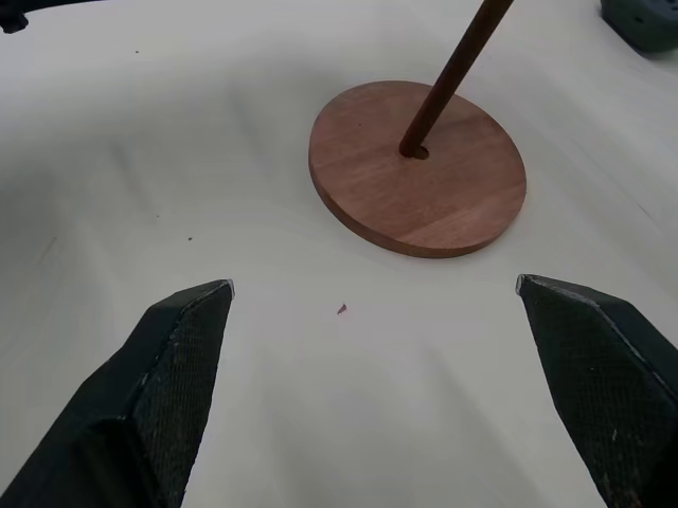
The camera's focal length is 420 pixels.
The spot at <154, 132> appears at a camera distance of 243 mm.
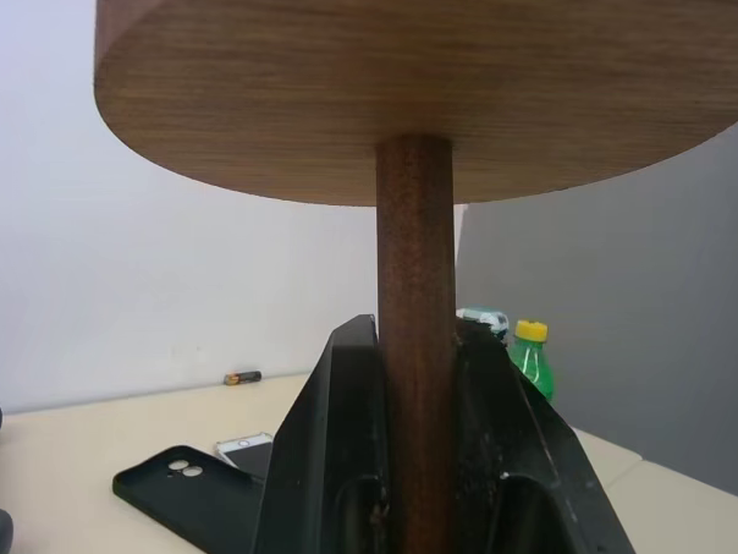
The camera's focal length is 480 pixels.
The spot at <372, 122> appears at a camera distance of 79 mm.
